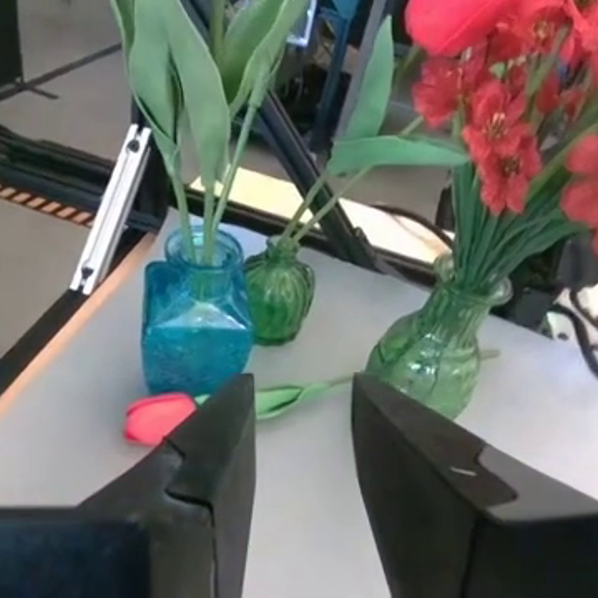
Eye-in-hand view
From the camera's view, if the gripper moved a little leftward, would the space between it and the larger green vase at (437, 351) get larger or smaller?
1) smaller
2) larger
2)
From the camera's view, which side of the gripper is the larger green vase at (437, 351) on, right or left?
1) right
2) left
1)
